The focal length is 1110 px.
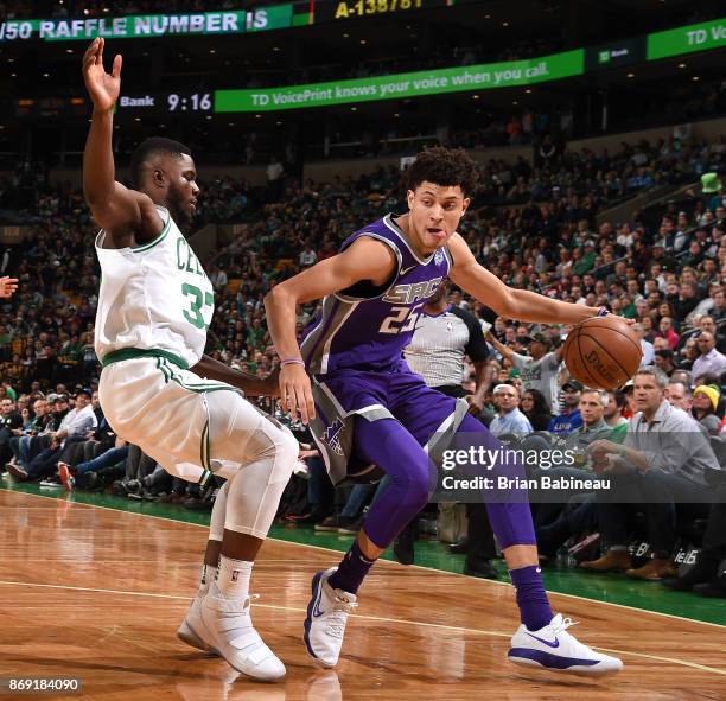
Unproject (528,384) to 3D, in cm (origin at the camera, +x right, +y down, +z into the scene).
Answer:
(156, 33, 1050)

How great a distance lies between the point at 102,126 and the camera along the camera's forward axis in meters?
3.49

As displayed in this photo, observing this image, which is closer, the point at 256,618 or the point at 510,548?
the point at 510,548

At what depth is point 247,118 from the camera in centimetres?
3216

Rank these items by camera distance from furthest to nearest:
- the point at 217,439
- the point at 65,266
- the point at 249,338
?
the point at 65,266 > the point at 249,338 > the point at 217,439

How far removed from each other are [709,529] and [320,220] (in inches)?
821

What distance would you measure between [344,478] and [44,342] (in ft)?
66.3

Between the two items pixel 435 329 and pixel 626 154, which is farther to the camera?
pixel 626 154

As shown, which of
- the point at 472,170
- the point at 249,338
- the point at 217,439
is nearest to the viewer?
the point at 217,439

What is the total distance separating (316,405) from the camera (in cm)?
445

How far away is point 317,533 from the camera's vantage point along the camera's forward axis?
9.75 m

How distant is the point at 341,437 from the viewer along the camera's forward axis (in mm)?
4312

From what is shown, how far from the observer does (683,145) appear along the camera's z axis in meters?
23.2

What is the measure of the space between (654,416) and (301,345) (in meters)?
3.58

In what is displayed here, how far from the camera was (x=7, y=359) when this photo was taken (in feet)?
81.1

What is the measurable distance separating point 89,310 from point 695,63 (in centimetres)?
1463

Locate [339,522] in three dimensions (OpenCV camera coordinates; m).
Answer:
(-0.20, 1.52, 9.80)

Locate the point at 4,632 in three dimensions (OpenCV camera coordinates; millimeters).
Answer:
(-1404, 1105, 4348)

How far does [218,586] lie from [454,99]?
26023mm

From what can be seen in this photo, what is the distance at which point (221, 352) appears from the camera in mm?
20125

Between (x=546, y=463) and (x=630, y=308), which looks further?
(x=630, y=308)

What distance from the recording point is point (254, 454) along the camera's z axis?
384cm

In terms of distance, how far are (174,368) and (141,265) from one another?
38 cm
